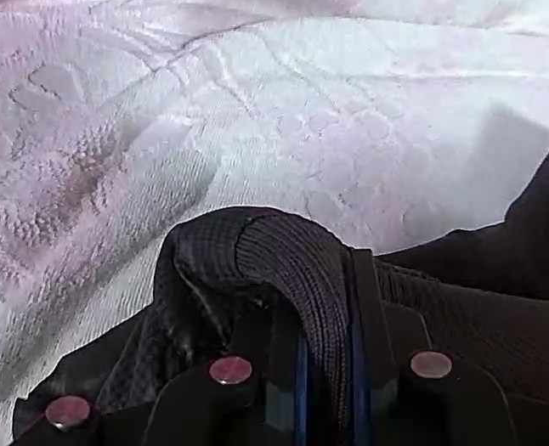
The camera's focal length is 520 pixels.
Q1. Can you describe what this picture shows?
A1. A black gripper with reddish round spots on it pinches dark ribbed fabric, with a pale pink and white textured bedspread or blanket behind it.

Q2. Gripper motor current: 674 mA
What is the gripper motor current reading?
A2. The gripper motor current is 674 mA.

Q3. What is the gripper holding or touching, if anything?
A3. a dark ribbed piece of fabric

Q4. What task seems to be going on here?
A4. The gripper seems to be handling a dark piece of clothing or cloth on a bed, perhaps to fold or move it.

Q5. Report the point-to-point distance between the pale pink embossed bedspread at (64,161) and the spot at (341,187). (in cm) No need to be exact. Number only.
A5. 13

